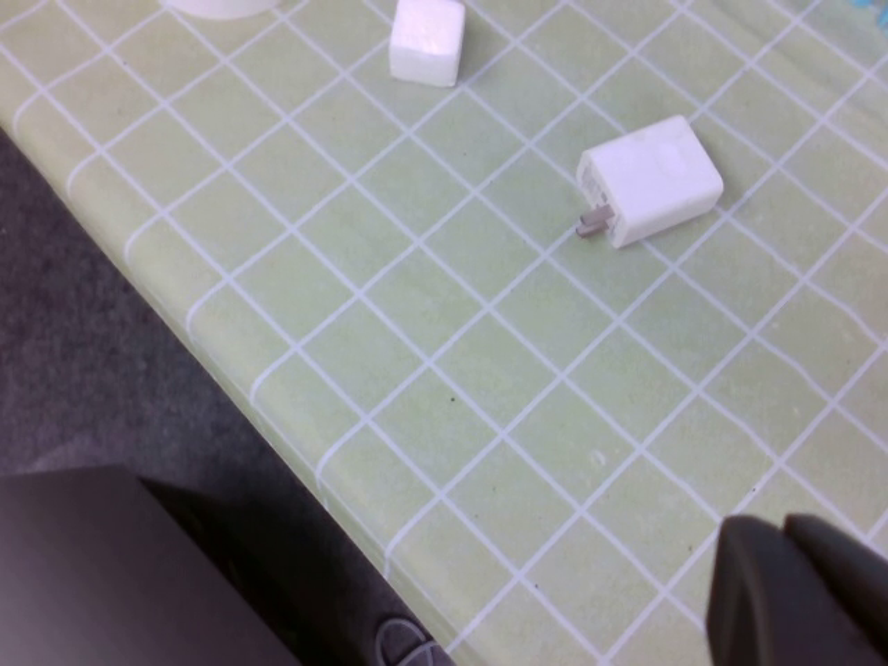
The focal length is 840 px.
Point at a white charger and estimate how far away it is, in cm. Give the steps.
Position in the image: (652, 179)
Edges: (590, 204), (707, 158)
Size in the image = sqrt((707 - 590)^2 + (204 - 158)^2) = 126 px
Actual size: about 5.7 cm
Depth = focal length * actual size / size in the image = 840 * 5.7 / 126 = 38.0 cm
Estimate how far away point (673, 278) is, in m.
0.404
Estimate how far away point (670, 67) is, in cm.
44.3
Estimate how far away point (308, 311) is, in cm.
39.4
